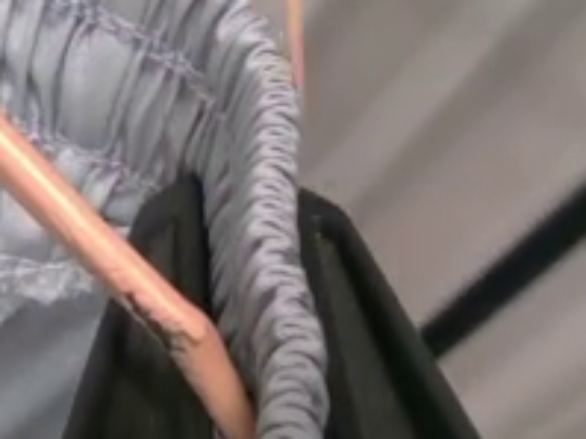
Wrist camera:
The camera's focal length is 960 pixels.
[request] How far does the camera sit from point (463, 30)? Round it.
[reply] 112 cm
[request] Camera distance of point (531, 86)? Round it.
[reply] 116 cm
[request] What depth would a depth sensor at the camera report for point (378, 137)? Round it.
[reply] 123 cm
[request] From this vantage point, how far off is point (416, 1)? Round it.
[reply] 112 cm
